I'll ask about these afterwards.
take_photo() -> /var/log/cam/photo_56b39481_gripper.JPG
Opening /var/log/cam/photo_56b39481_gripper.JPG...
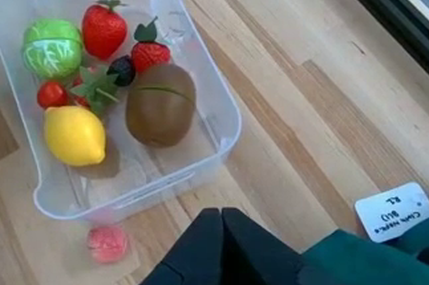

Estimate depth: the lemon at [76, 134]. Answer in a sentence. The camera's distance to the lemon at [76, 134] comes out to 323 millimeters.
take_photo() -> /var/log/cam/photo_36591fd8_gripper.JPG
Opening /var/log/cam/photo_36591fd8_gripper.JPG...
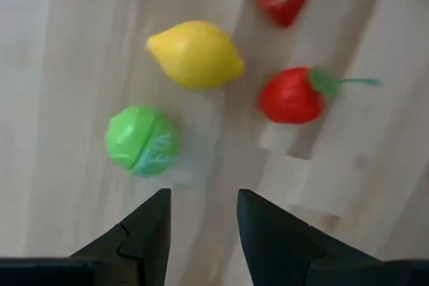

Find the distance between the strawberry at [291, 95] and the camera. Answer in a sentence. The depth at the strawberry at [291, 95] is 179 millimeters.
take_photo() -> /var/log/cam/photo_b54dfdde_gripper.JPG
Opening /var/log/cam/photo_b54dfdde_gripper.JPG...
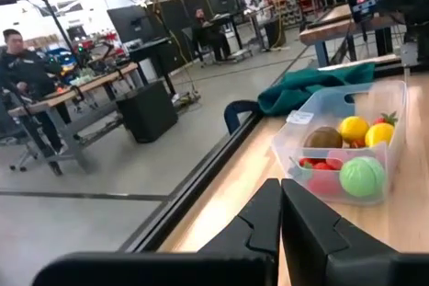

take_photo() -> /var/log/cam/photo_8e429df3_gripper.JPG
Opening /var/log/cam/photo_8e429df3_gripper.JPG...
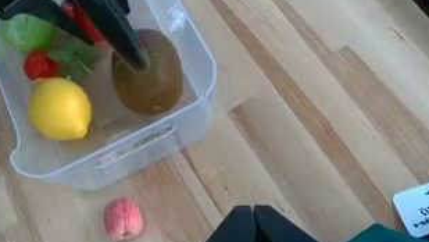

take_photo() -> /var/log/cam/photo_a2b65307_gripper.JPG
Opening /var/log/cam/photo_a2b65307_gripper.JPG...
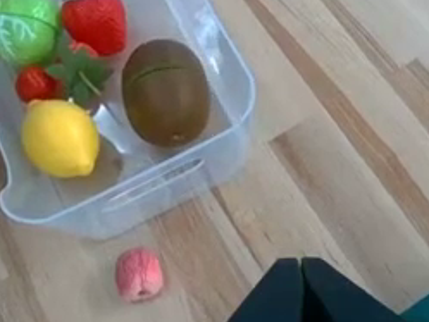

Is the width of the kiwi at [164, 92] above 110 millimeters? No
